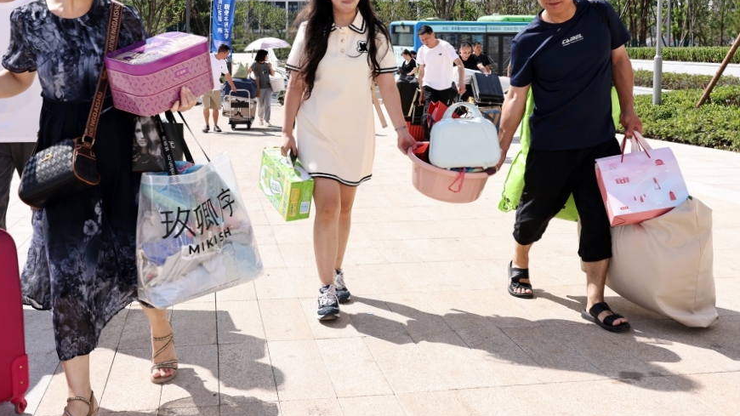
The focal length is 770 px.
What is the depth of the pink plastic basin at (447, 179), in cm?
355.1
